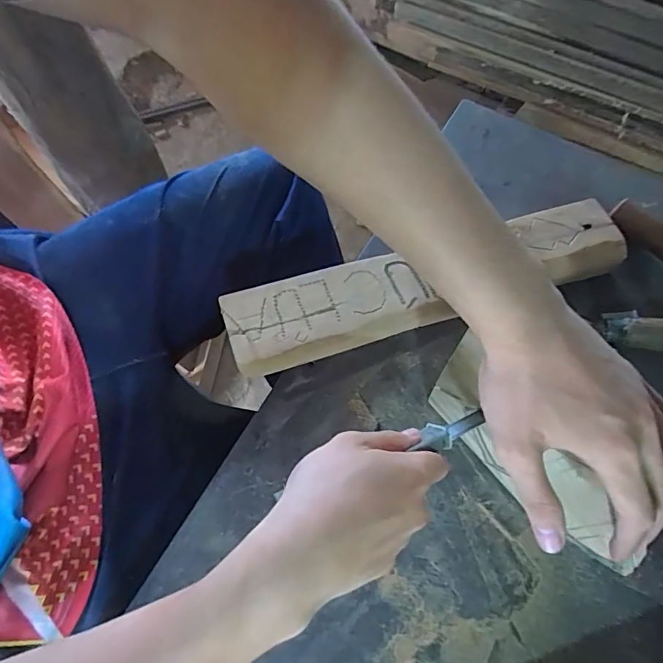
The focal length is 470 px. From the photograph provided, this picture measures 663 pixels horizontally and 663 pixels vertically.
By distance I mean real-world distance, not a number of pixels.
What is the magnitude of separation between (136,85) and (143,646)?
1742mm

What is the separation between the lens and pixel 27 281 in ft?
1.42

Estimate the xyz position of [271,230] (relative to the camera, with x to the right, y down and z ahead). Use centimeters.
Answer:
(-6.5, -11.1, 51.7)

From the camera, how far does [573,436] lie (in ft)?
0.82

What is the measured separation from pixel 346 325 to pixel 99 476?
9.70 inches

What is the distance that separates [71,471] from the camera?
1.286ft

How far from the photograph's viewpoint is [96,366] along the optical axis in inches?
16.91

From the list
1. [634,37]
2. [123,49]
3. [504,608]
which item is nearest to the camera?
[504,608]

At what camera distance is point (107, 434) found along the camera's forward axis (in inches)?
16.48

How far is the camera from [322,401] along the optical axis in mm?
423

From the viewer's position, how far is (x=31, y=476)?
365 millimetres

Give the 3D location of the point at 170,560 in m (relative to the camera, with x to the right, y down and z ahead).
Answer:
(-0.124, 0.176, 0.364)

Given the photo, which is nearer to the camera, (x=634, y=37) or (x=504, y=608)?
(x=504, y=608)

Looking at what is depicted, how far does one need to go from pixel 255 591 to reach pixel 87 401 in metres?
0.26

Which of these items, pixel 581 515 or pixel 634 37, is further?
pixel 634 37

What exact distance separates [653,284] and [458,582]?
0.36 m

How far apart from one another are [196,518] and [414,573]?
177mm

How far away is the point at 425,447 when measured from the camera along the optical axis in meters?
0.32

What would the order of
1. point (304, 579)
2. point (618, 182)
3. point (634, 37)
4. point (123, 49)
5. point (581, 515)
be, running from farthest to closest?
point (123, 49) → point (634, 37) → point (618, 182) → point (581, 515) → point (304, 579)

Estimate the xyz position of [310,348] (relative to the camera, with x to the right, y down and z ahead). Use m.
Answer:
(-0.018, 0.015, 0.409)

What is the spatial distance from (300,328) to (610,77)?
1.13 m

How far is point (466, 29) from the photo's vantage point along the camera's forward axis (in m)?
1.19

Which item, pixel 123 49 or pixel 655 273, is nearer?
pixel 655 273
